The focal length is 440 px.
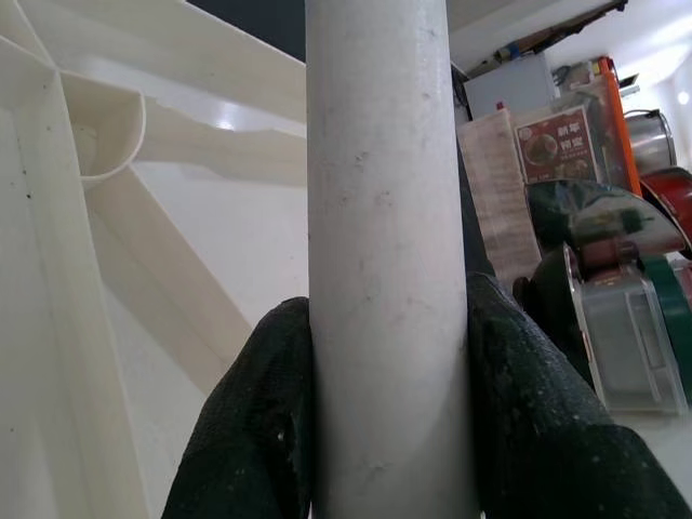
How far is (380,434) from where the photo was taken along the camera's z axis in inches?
2.63

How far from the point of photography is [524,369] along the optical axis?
62 mm

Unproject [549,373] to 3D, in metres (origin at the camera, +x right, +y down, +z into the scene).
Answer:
(0.028, 0.017, 0.061)

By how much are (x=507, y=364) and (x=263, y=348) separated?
3.8 centimetres

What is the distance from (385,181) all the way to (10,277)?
0.12 metres

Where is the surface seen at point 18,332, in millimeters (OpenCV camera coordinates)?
(-98, 24, 130)

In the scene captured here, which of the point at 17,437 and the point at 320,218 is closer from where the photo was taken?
the point at 320,218

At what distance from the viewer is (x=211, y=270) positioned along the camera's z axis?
204mm

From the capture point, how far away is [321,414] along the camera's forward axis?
0.236 ft

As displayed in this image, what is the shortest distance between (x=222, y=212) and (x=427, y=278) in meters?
0.17

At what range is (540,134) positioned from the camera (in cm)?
124.1

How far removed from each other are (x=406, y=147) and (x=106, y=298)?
133 millimetres

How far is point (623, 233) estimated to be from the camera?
121.0 cm

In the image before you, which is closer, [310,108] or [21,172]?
[310,108]

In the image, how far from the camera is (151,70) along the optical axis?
182mm

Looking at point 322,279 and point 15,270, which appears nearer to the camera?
point 322,279

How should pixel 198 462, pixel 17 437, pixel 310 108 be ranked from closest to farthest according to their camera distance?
pixel 198 462
pixel 310 108
pixel 17 437

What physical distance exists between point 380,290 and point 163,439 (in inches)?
5.41

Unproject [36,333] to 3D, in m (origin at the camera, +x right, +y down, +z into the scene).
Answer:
(-0.096, 0.025, 0.134)

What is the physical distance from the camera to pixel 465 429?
0.231ft

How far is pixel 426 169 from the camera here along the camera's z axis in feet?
0.24

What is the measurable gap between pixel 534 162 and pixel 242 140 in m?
1.20

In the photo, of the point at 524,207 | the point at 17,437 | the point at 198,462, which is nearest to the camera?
the point at 198,462
